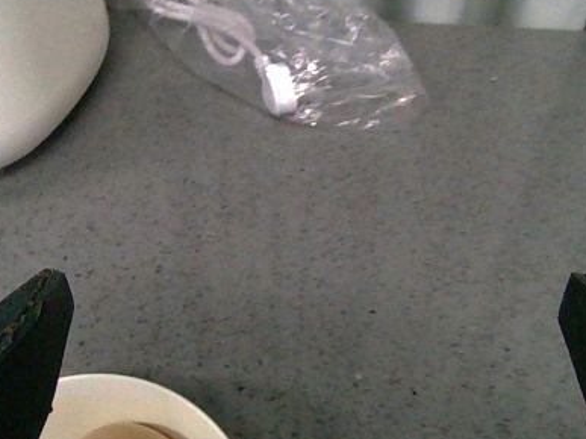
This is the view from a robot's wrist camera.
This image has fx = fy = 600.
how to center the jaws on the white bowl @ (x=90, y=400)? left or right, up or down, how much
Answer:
Left 66 millimeters; down 110 millimeters.
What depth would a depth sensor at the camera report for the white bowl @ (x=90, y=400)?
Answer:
Roughly 209 millimeters.
